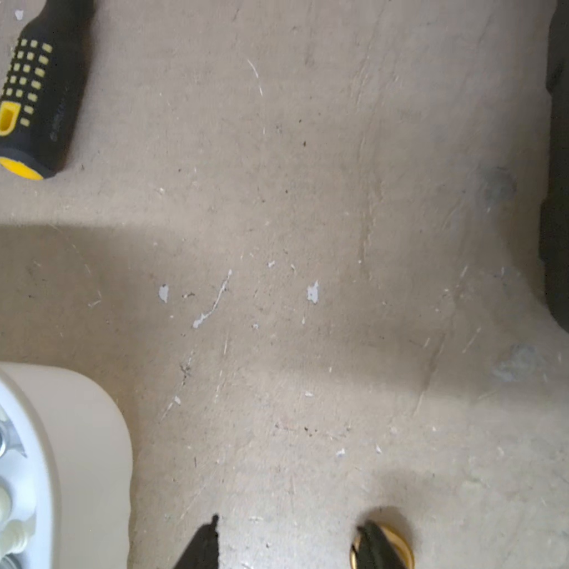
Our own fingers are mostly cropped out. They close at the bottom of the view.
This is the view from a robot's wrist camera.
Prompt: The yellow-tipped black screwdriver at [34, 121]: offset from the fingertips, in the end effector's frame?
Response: 11.3 centimeters to the left, then 9.2 centimeters up, then 12.4 centimeters forward

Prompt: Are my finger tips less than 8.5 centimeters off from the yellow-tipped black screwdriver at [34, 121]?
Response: nope

